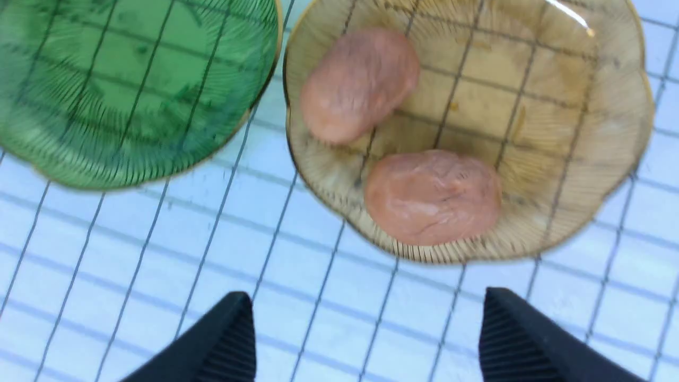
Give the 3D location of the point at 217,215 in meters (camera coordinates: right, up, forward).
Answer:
(-0.104, -0.012, 0.379)

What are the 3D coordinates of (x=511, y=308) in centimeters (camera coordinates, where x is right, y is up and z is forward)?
(3.4, -2.3, 10.1)

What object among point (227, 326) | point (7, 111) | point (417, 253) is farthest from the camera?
point (7, 111)

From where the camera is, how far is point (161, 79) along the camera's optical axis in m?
0.393

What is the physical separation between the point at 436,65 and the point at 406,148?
2.78 inches

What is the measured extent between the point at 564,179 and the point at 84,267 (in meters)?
0.373

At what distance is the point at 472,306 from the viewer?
0.359 metres

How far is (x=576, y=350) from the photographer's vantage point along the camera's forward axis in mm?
85

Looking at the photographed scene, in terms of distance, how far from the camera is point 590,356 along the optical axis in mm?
83

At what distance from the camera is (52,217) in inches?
15.31

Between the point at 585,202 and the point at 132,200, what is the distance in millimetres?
342

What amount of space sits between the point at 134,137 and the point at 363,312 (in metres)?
0.230

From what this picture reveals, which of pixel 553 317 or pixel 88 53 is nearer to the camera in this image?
pixel 553 317

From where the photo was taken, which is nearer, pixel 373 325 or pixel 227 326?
pixel 227 326

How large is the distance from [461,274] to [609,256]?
4.32 inches

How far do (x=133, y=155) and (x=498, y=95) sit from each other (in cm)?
29.0

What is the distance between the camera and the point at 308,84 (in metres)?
0.326

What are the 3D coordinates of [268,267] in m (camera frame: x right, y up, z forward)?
(-0.062, -0.052, 0.372)

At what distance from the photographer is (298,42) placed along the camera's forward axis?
35.6 cm

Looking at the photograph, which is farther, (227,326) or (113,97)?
(113,97)

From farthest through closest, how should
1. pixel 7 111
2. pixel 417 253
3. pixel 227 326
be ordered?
pixel 7 111, pixel 417 253, pixel 227 326

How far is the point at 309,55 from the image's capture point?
357 mm

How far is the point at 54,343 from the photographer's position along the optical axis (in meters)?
0.377
